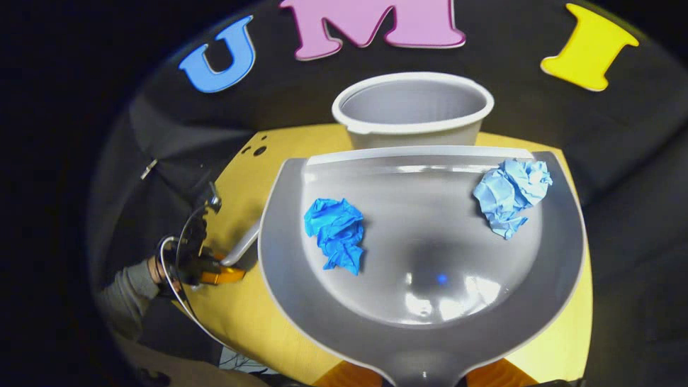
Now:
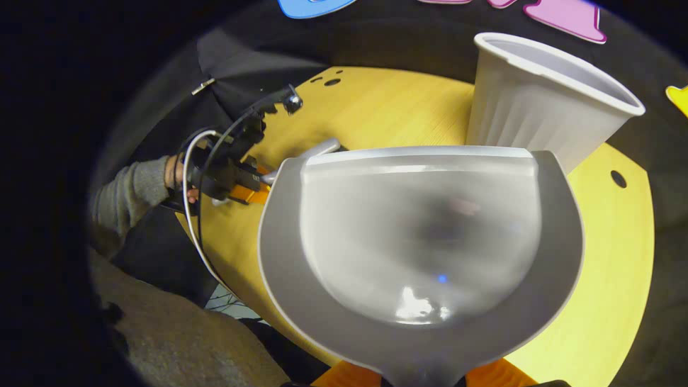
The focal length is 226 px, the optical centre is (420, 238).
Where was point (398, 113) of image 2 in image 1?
hidden
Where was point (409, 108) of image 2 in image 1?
hidden
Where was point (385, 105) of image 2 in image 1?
hidden
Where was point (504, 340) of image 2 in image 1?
on the gripper
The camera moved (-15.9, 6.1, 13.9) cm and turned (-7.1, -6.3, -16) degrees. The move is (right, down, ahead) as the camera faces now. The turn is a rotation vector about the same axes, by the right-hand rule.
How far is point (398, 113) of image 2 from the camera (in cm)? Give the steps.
In image 1: hidden, so can't triangulate
Depth ≈ 45.1 cm
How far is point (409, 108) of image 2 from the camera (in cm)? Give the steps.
In image 1: hidden, so can't triangulate
Depth ≈ 45.7 cm
